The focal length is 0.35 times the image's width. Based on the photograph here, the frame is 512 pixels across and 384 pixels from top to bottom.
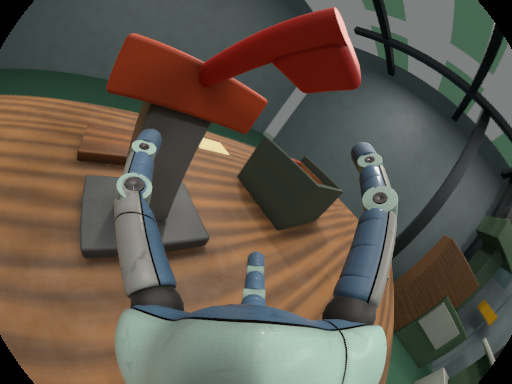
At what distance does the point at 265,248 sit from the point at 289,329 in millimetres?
362

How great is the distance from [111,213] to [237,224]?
25.5cm

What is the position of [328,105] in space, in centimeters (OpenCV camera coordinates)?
(250.7, -299.1, 525.5)

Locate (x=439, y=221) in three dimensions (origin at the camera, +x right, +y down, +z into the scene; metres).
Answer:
(5.028, 0.808, 2.910)

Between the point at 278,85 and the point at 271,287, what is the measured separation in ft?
22.715

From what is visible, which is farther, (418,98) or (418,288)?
(418,98)

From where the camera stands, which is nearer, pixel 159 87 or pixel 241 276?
pixel 159 87

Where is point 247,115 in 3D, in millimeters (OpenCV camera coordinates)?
(-9, -84, 181)

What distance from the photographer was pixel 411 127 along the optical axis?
11.438ft

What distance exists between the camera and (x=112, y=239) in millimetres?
163

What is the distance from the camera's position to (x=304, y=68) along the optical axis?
85mm

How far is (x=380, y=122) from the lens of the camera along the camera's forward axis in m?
4.138

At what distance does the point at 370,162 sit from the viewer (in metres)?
0.086

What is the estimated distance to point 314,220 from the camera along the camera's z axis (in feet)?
2.102

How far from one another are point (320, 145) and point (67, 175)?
19.815ft

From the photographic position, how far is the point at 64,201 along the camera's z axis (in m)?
0.153

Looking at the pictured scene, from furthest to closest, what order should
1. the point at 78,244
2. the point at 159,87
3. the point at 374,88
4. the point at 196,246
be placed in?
the point at 374,88, the point at 196,246, the point at 78,244, the point at 159,87

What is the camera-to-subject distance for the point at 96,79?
2.285 m

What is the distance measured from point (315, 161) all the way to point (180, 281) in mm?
5880

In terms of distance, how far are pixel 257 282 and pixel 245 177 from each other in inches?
16.35

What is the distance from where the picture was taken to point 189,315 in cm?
2.8

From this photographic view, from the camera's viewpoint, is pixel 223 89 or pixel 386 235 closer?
pixel 386 235

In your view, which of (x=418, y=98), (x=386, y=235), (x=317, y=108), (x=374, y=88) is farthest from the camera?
(x=317, y=108)
